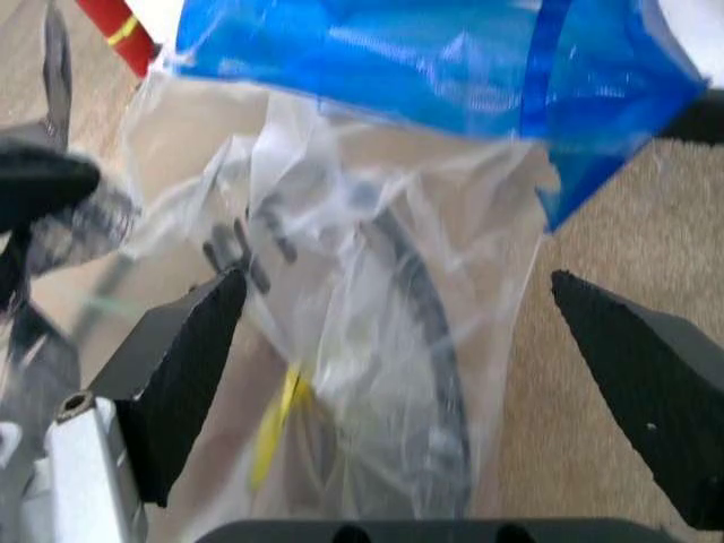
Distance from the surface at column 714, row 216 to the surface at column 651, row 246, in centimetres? 5.5
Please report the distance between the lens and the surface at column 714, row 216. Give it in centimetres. 34.3
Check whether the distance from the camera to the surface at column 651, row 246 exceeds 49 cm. No.
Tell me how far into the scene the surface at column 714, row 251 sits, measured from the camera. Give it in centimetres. 33.4
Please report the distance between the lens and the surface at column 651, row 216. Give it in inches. 14.3
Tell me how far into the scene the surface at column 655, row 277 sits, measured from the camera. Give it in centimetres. 34.5
